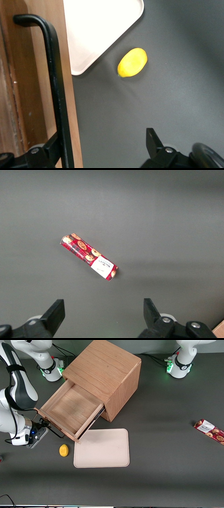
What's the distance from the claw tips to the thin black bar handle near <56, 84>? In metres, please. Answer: roughly 0.078m
